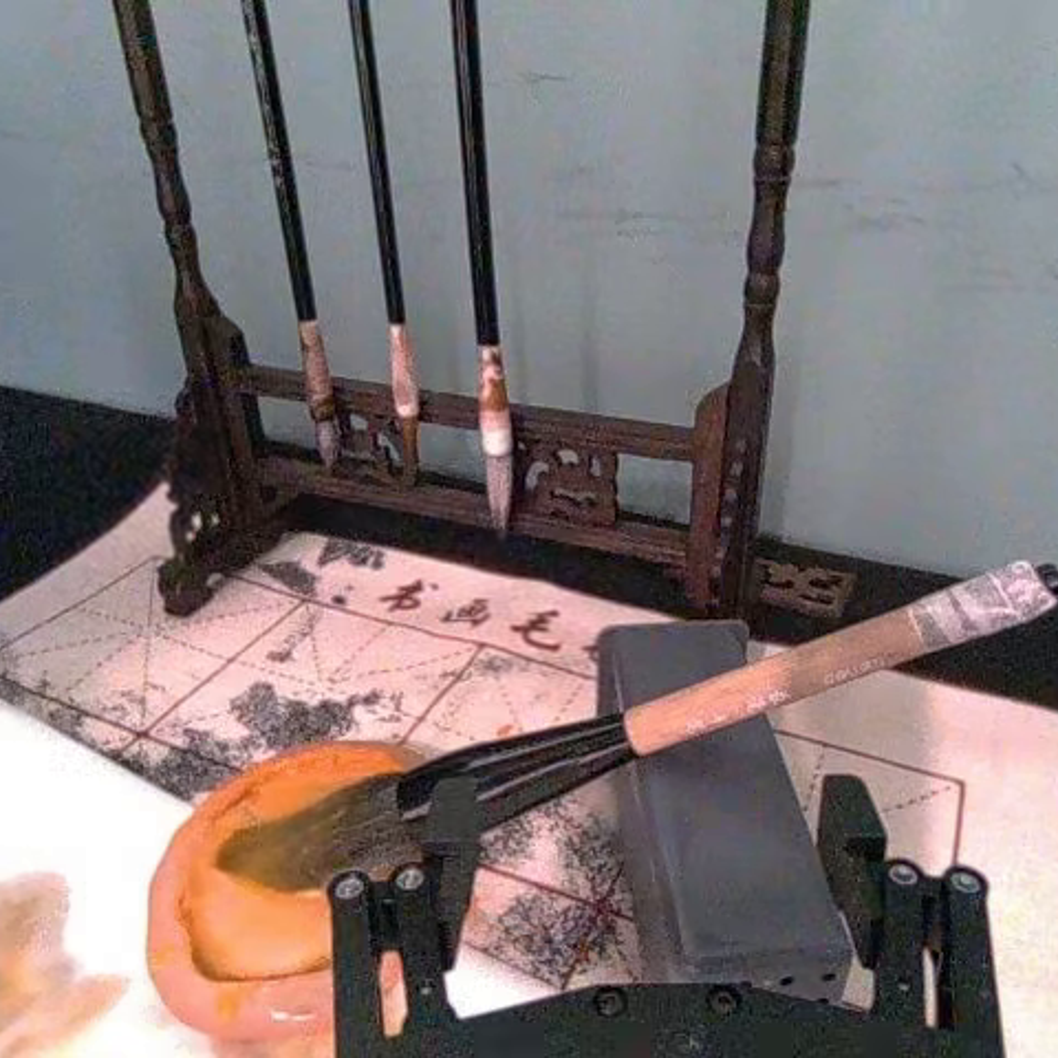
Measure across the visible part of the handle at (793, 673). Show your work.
Physical span ≈ 11.3 cm
Edges: (627, 733), (1044, 584)
Span in the image = √((1044 − 627)² + (733 − 584)²) = 443 px
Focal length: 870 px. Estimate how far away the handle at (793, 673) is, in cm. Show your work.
Depth = focal length × physical span ÷ span in the image = 870 × 11.3 ÷ 443 = 22.2 cm
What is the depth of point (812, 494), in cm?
45.6
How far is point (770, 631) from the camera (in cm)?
40.1
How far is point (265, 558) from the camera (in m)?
0.45
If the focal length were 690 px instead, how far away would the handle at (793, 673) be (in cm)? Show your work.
Depth = focal length × physical span ÷ span in the image = 690 × 11.3 ÷ 443 = 17.6 cm
